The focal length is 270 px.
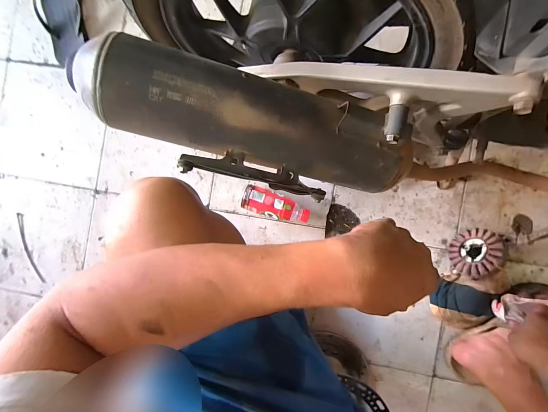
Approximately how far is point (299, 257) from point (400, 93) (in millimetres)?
250

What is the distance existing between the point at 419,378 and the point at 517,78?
674mm

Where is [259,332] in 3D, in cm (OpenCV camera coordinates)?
(-1.7, 14.2, 30.7)

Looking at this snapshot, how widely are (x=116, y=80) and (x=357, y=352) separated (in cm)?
71.4

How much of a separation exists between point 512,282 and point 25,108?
4.204 feet

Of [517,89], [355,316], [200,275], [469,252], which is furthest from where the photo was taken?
[355,316]

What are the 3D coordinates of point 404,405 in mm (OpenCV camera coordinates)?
(315, 482, 660)

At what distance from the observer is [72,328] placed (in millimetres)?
194

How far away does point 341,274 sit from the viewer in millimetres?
200

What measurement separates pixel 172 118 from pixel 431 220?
24.02 inches

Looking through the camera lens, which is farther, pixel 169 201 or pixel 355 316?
pixel 355 316

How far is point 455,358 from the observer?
0.585m

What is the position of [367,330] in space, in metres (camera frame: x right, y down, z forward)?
(0.226, 0.302, 0.660)

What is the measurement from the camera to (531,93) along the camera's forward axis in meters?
0.257

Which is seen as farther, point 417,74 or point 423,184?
point 423,184

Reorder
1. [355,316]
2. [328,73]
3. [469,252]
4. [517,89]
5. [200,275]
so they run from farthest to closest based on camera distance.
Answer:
[355,316] → [469,252] → [328,73] → [517,89] → [200,275]

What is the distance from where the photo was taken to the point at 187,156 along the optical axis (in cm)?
33.3

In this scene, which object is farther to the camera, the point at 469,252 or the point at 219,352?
the point at 469,252

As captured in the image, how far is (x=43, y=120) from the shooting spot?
29.11 inches

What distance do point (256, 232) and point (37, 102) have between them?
704 mm

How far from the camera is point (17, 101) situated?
70.3cm

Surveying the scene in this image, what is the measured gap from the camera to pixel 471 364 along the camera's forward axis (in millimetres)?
549

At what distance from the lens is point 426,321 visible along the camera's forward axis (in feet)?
2.119
